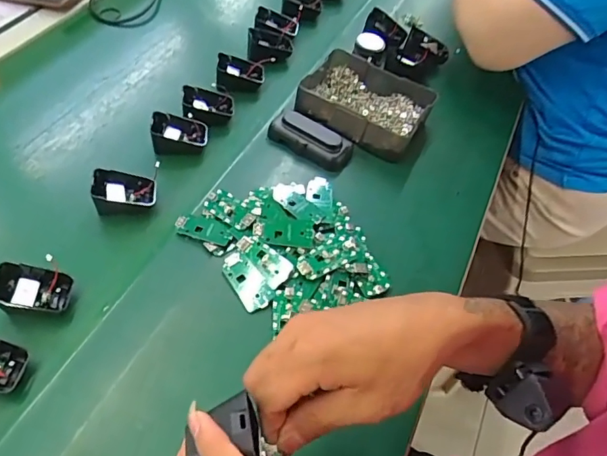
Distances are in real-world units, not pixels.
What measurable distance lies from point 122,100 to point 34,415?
0.44 m

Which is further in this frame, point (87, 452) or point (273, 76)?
point (273, 76)

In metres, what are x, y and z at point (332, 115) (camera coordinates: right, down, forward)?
(0.035, -0.146, 0.635)

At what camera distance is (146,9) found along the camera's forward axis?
81.6cm

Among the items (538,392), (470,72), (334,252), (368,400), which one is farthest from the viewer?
(470,72)

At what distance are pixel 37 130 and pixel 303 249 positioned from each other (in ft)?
1.28

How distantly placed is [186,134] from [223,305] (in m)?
0.25

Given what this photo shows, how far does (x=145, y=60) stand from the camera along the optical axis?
0.72 meters

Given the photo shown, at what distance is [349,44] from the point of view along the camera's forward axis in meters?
0.82

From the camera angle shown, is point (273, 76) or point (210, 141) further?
point (273, 76)

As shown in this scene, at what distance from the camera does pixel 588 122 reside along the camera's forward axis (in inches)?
29.77

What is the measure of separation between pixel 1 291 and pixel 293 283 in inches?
10.93

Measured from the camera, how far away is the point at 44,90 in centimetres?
73.0

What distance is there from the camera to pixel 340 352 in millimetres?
261

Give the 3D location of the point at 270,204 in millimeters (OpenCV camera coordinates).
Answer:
(-40, -26, 537)

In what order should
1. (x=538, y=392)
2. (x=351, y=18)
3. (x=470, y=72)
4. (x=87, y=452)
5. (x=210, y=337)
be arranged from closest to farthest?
(x=538, y=392), (x=87, y=452), (x=210, y=337), (x=470, y=72), (x=351, y=18)

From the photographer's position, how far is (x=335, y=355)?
10.22 inches

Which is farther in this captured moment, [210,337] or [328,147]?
[328,147]

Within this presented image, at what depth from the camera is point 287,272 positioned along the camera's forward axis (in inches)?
19.38

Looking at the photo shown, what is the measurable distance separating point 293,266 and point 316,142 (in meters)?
0.18

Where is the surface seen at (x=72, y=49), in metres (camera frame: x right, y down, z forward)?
(-0.371, -0.285, 0.740)

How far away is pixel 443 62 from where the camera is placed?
0.78 metres

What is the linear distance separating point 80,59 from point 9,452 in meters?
0.61
